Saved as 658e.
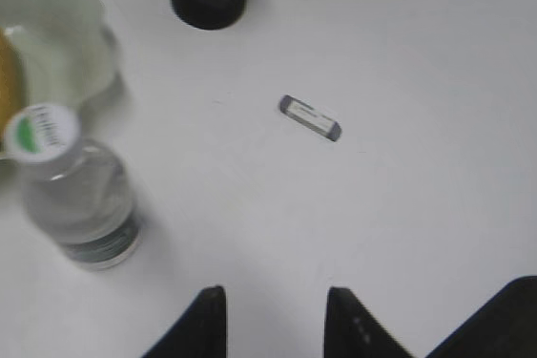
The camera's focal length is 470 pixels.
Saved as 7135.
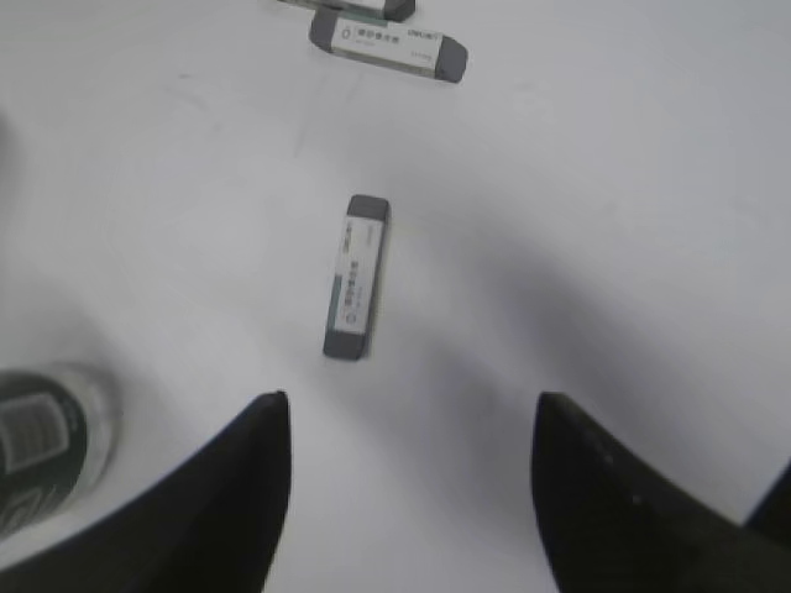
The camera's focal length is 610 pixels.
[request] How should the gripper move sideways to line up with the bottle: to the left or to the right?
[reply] left
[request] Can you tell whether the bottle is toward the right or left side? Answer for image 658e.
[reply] left
